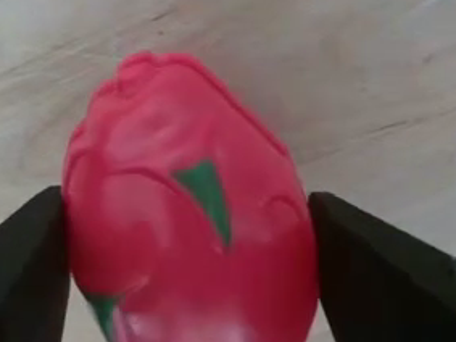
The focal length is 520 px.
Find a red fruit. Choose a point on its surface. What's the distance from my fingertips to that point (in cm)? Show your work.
Where the fingertips would meet: pixel (204, 221), depth ≈ 11.0 cm
Red fruit: pixel (192, 244), depth ≈ 8.3 cm
Ahead = object depth - fingertip depth = 8.3 - 11.0 = -2.7 cm
Right of the fingertips ≈ -0.4 cm
Down from the fingertips ≈ -0.1 cm
Straight-line distance = √(ahead² + right² + down²) = √((-2.7)² + (-0.4)² + (-0.1)²) = 2.7 cm
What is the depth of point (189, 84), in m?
0.092
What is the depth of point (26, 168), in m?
0.131
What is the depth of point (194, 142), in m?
0.086
